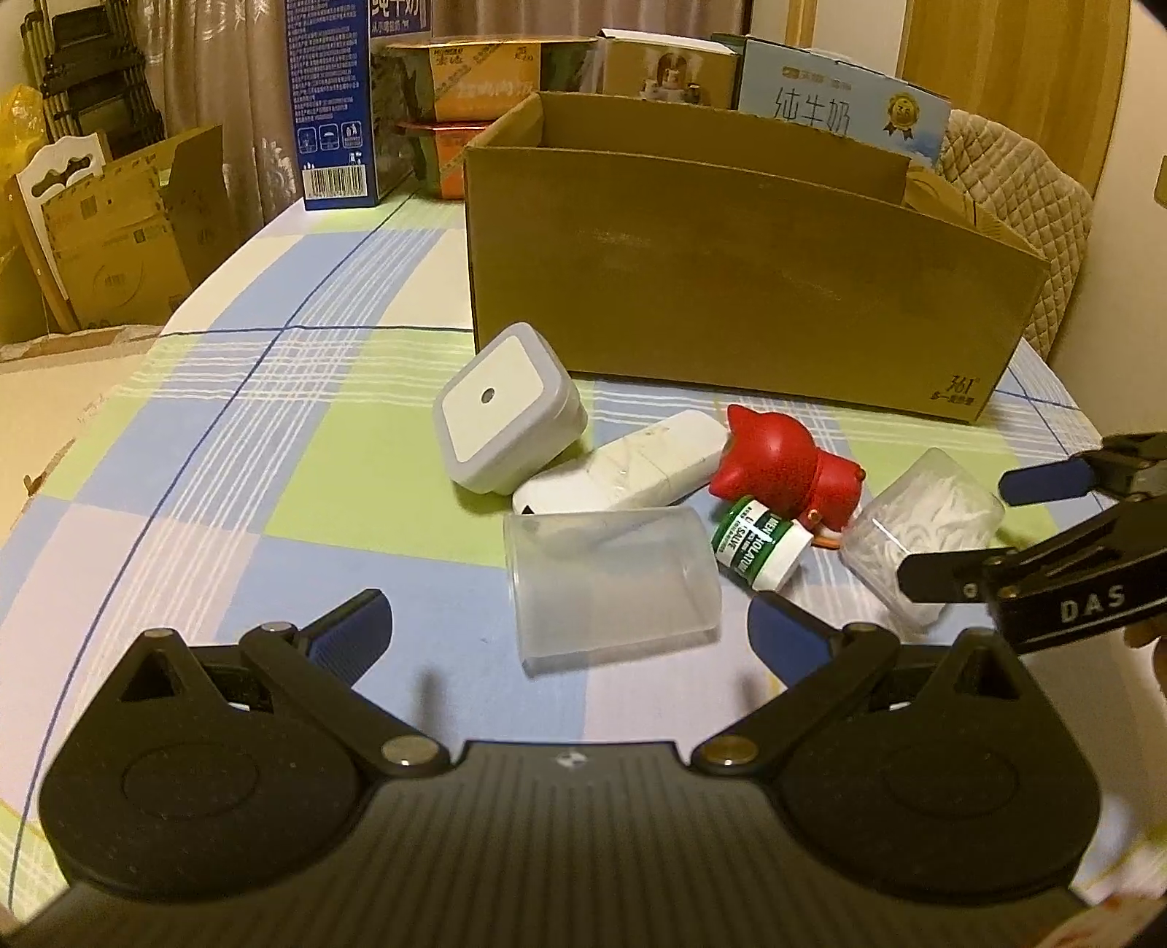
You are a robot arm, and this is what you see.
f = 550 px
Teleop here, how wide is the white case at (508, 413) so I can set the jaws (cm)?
About 6.5 cm, judging by the image.
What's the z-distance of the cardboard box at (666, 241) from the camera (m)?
Close to 0.239 m.
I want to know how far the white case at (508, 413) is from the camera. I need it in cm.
Depth: 21.7 cm.
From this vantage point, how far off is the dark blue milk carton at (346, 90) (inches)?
Around 15.8 in.
